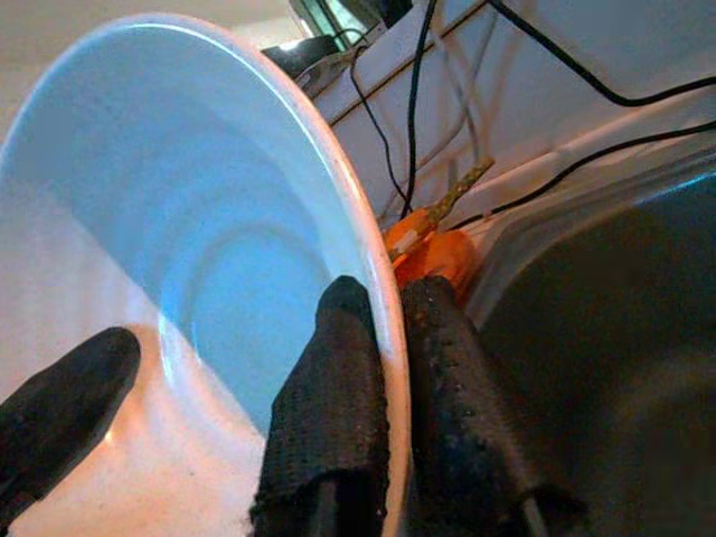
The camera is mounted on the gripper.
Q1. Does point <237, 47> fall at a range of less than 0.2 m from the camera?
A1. yep

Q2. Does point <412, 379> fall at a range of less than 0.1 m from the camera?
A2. yep

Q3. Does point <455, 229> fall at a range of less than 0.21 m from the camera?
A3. nope

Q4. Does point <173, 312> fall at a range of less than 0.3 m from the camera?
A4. yep

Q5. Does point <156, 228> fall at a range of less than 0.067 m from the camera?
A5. nope

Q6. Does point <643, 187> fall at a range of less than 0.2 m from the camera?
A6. nope

